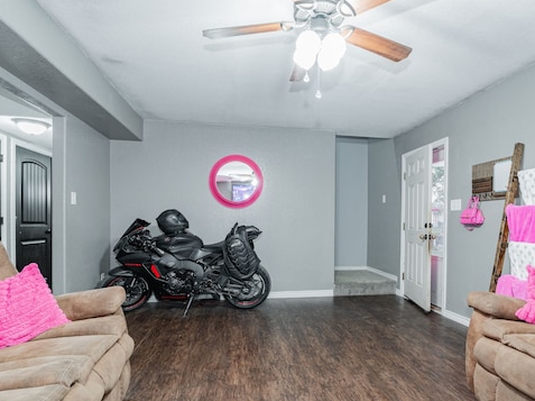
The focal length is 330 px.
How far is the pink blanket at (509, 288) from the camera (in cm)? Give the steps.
Opposite edges: (496, 283), (527, 289)
Physical size ~ 24.4 cm
Size in pixels = sqrt((527 - 496)**2 + (289 - 283)**2) = 32 px
Depth = focal length * physical size / size in pixels = 330 * 24.4 / 32 = 251.6 cm
